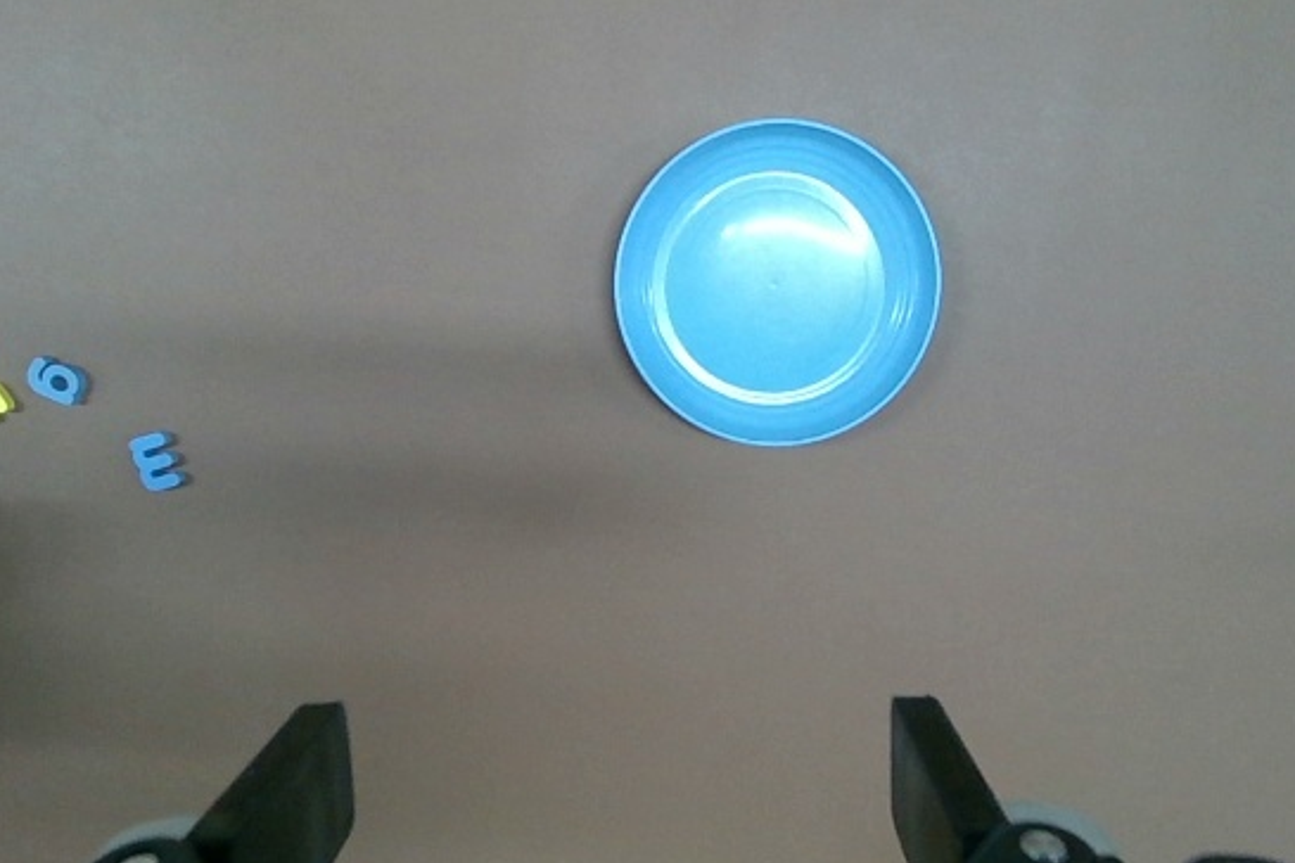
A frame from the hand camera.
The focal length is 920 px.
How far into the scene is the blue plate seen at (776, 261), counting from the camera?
It's 571 mm away.
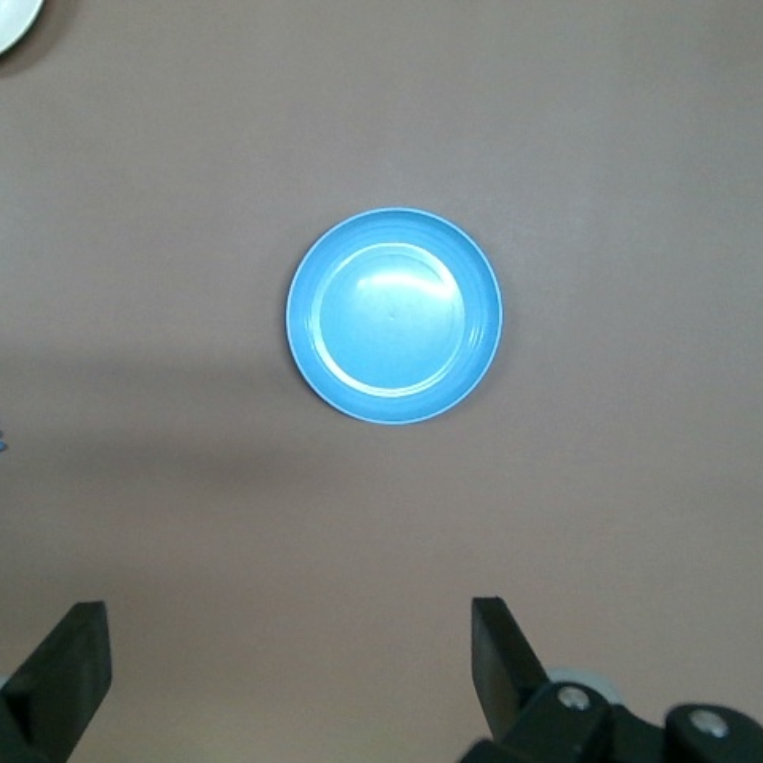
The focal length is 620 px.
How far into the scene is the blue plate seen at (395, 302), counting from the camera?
It's 579 mm away.
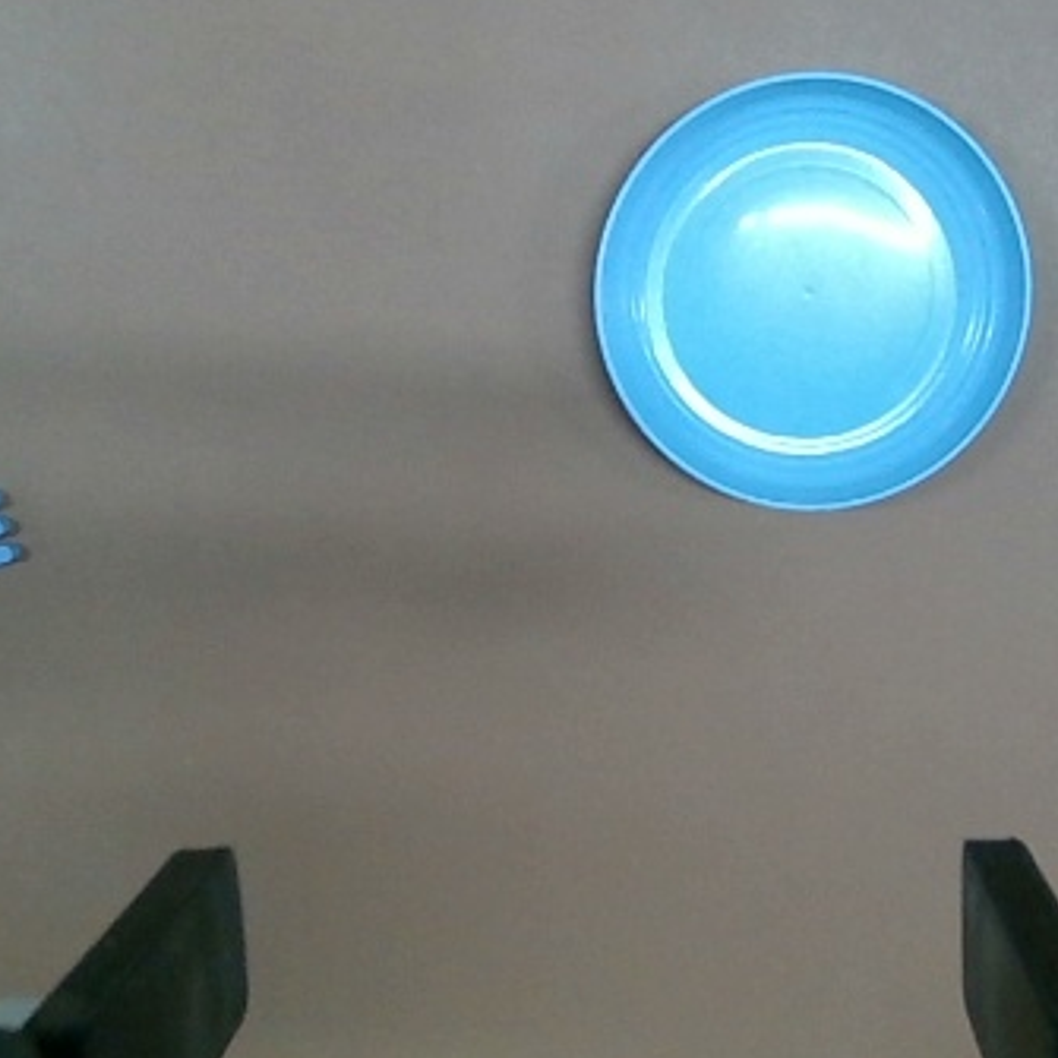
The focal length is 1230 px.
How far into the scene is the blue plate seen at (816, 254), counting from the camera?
It's 568 mm away.
